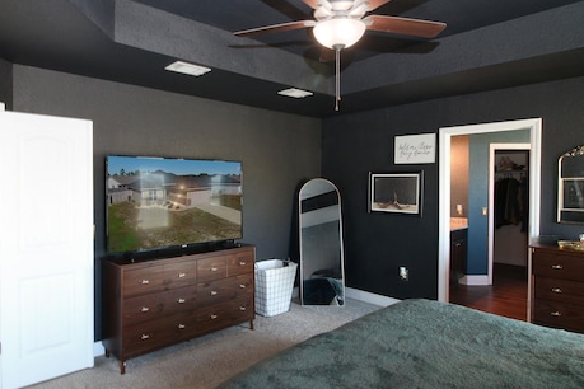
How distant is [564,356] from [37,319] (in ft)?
10.5

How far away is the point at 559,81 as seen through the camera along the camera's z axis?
3611 mm

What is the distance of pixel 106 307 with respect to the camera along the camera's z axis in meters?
3.13

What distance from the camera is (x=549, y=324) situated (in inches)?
130

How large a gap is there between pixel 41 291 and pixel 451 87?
3.91m

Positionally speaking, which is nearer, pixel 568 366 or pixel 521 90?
pixel 568 366

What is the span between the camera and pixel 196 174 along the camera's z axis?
12.2ft

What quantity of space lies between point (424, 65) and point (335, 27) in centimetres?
185

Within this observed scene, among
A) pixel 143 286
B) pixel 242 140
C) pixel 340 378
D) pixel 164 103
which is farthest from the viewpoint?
pixel 242 140

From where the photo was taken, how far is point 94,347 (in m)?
3.17

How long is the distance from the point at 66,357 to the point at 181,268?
1.08 metres

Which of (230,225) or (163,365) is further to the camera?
(230,225)

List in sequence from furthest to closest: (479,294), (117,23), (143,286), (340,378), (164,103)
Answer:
(479,294), (164,103), (143,286), (117,23), (340,378)

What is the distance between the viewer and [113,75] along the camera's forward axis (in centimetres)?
315

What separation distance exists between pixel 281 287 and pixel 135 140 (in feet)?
7.23

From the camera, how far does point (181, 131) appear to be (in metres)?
3.83

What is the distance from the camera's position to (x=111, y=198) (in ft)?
10.3

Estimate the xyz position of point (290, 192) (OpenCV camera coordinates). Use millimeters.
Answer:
(-35, -25, 5036)

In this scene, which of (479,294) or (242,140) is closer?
(242,140)

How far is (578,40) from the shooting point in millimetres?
2787

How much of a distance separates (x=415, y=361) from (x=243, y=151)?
318 centimetres

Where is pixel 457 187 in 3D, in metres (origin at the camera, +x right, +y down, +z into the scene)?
(2.40, -0.10, 5.96)

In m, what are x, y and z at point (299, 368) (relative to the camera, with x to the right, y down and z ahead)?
(0.03, 0.72, 1.62)
